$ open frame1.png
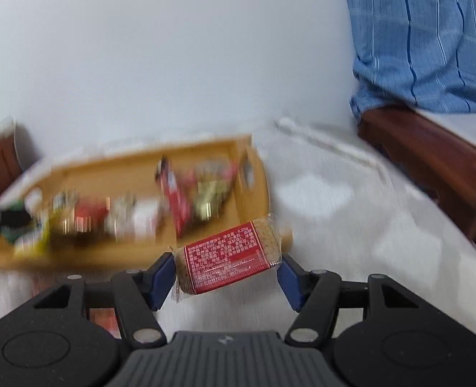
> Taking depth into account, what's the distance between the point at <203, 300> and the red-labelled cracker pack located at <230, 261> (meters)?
0.094 meters
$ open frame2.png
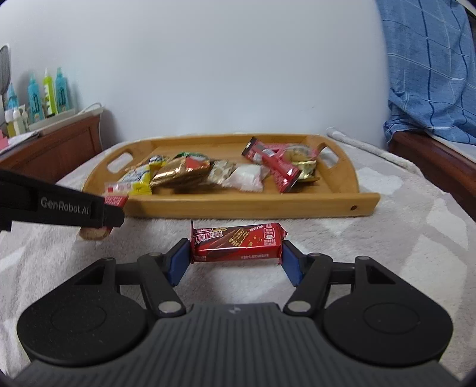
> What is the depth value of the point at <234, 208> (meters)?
0.216 meters
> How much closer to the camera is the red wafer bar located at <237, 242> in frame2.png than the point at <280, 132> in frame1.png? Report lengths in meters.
0.406 meters
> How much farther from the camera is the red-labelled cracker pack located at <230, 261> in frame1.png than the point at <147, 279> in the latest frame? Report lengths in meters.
0.068 meters
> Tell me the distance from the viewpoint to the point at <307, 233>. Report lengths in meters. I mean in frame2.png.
0.201 meters
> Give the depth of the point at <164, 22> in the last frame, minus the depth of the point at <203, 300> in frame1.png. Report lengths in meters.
0.303 meters
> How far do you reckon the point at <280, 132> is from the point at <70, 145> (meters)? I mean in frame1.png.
0.572 meters
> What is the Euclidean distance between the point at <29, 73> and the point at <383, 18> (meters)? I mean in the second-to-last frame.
0.915 meters
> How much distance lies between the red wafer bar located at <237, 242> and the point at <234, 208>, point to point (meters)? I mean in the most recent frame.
0.078 meters
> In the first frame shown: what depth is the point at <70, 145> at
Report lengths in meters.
0.654 meters
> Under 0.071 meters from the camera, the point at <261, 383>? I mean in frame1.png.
yes
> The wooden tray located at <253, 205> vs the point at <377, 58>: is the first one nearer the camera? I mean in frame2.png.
yes
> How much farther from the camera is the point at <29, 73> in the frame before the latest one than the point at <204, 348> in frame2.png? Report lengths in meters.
0.481 meters
